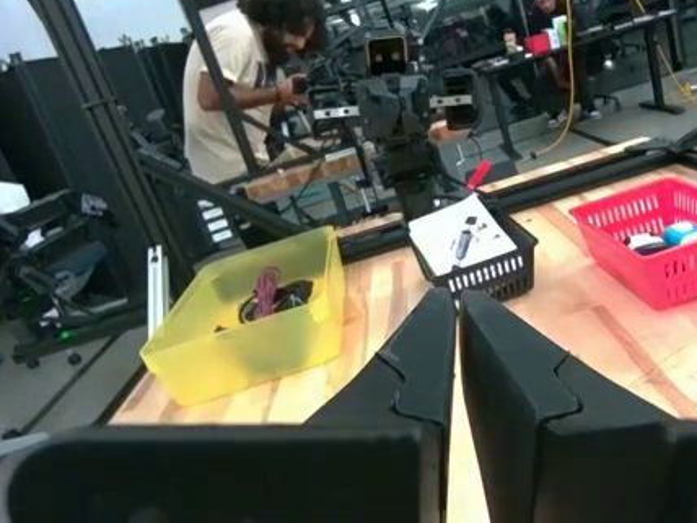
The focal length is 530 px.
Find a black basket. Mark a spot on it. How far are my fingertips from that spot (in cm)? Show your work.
Where the fingertips would meet: at (465, 316), depth ~ 10.9 cm
Black basket: at (502, 276), depth ~ 49.7 cm
Forward = object depth - fingertip depth = 49.7 - 10.9 = 38.8 cm
Right of the fingertips ~ 7.2 cm
Down from the fingertips ~ 2.8 cm
Total distance = sqrt(forward**2 + right**2 + down**2) = sqrt(38.8**2 + 7.2**2 + 2.8**2) = 39.6 cm
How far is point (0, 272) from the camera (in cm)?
72.7
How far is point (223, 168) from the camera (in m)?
1.82
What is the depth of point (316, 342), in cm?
50.0
